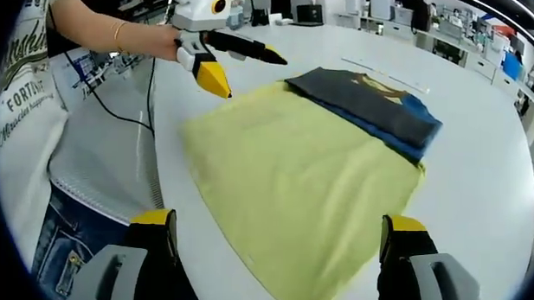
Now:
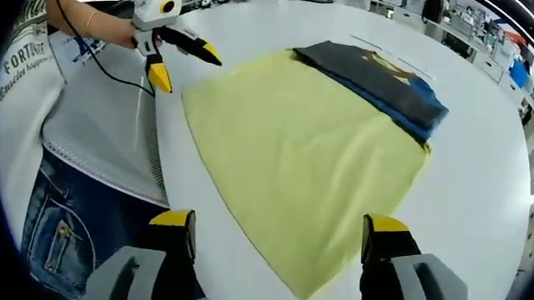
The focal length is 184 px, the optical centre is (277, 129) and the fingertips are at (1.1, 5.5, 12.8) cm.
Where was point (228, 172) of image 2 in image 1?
[226, 205]
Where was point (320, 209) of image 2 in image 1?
[315, 237]
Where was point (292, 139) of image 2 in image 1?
[288, 169]
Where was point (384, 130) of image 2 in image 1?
[377, 155]
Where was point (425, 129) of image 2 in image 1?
[418, 148]
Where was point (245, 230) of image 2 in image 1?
[243, 259]
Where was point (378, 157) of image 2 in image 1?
[371, 182]
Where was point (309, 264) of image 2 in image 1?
[306, 289]
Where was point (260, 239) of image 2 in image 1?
[257, 266]
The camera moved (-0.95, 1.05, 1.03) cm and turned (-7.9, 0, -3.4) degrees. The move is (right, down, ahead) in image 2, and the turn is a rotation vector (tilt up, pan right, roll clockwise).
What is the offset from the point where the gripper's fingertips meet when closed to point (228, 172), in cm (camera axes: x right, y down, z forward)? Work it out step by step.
Match in image 1: (226, 205)
Lens distortion: small
Without the rotation = (226, 205) rotated by (7.9, 0, 3.4) degrees = (225, 174)
Shift in x = 225 - 228 = -3 px, too small to triangulate
Depth by eye ≈ 19.8 cm
Right of the camera ≈ -5.4 cm
Down from the camera ≈ 4.9 cm
Offset = (right, down, depth) - fingertips = (-5.4, 4.9, 19.8) - (1.1, 5.5, 12.8) = (-6.5, -0.6, 7.0) cm
Between the fingers? no
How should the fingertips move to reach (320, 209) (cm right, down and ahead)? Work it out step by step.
Match in image 1: (315, 237)
Lens distortion: significant, but it mostly cancels in the depth
Without the rotation = (315, 237) rotated by (7.9, 0, 3.4) degrees = (307, 207)
Shift in x = 307 - 320 = -13 px
Pixels from centre = 307 - 277 = 30 px
Depth = (focal length · move right - pixels from centre · move ahead) / shift = (184 · (-0.95) - 30 · 1.03) / (-13) = (-174.8 - 30.9) / (-13) = -205.7 / (-13) = 15.8 cm
Right of the camera ≈ 4.1 cm
Down from the camera ≈ 7.6 cm
Offset = (right, down, depth) - fingertips = (4.1, 7.6, 15.8) - (1.1, 5.5, 12.8) = (3.0, 2.1, 3.0) cm
Between the fingers? no
